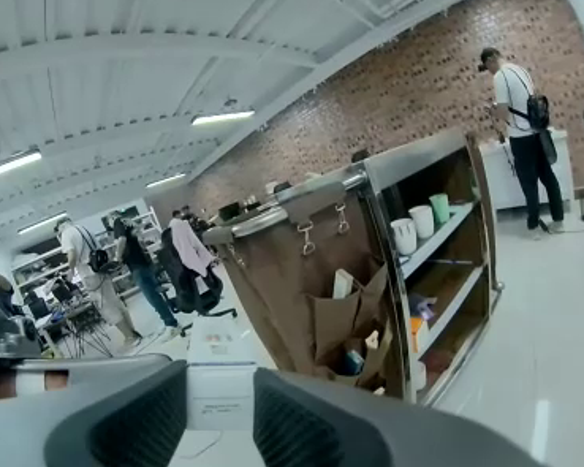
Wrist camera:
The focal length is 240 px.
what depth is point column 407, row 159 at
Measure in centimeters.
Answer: approx. 63.7 centimeters
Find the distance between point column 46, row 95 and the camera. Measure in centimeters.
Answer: approx. 137.4 centimeters
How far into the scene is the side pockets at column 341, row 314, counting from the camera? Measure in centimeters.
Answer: approx. 47.1 centimeters
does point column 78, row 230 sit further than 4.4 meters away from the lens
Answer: no
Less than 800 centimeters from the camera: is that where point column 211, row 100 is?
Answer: yes
